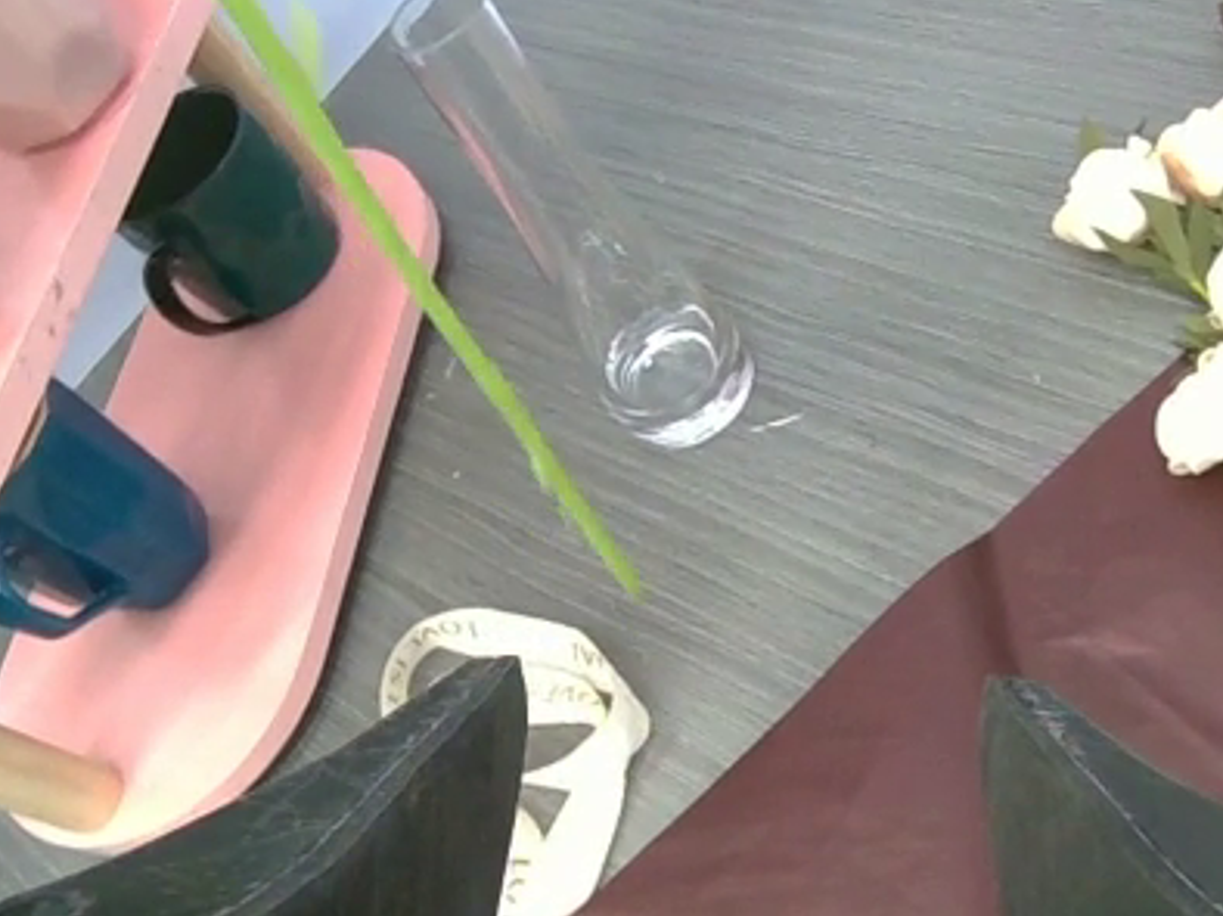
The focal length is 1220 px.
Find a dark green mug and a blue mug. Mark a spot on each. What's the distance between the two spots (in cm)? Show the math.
Dark green mug: pixel (228, 222), depth ≈ 57.2 cm
Blue mug: pixel (91, 532), depth ≈ 50.2 cm
Difference across the image ≈ 15.0 cm
Depth difference = 57.2 - 50.2 = 7.0 cm
Straight-line distance = sqrt(difference across the image^2 + depth difference^2) = sqrt(15.0^2 + 7.0^2) = 16.6 cm
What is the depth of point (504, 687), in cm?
14.1
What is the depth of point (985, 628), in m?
0.450
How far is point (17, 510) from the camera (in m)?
0.469
